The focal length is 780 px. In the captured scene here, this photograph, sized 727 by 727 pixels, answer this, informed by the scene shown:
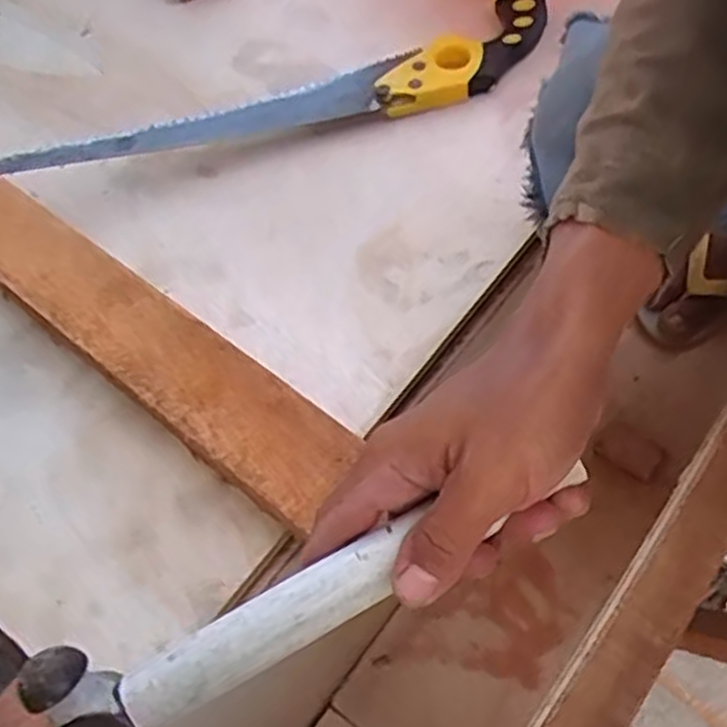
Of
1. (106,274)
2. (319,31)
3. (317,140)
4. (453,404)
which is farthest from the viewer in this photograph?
(319,31)

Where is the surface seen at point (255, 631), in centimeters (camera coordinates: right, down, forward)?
(-4.0, 10.3, 30.6)

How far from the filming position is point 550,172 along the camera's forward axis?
0.435 meters

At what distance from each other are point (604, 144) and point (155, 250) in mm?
364

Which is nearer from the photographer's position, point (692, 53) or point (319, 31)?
point (692, 53)

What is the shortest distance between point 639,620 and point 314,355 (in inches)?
10.00

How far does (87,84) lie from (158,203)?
0.178 meters

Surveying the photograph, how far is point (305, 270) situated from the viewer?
1.824 ft

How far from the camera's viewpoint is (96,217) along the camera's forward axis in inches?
24.87

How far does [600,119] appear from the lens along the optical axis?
32.8 centimetres

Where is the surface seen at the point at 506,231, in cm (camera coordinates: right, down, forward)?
(9.9, -9.1, 52.6)

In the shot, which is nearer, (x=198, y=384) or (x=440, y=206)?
(x=198, y=384)

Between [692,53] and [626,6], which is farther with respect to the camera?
[626,6]

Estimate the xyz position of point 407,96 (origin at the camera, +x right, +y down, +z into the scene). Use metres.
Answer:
(0.036, -0.208, 0.606)

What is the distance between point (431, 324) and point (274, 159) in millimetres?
205

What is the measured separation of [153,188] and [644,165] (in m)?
0.424

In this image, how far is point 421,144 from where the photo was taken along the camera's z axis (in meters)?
0.597

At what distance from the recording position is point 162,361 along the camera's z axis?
1.578ft

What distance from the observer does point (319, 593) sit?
306 mm

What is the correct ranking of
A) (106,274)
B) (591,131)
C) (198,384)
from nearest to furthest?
1. (591,131)
2. (198,384)
3. (106,274)

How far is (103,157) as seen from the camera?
24.10 inches

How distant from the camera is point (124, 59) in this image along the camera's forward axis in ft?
2.372

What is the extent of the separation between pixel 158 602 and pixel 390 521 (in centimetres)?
18.6
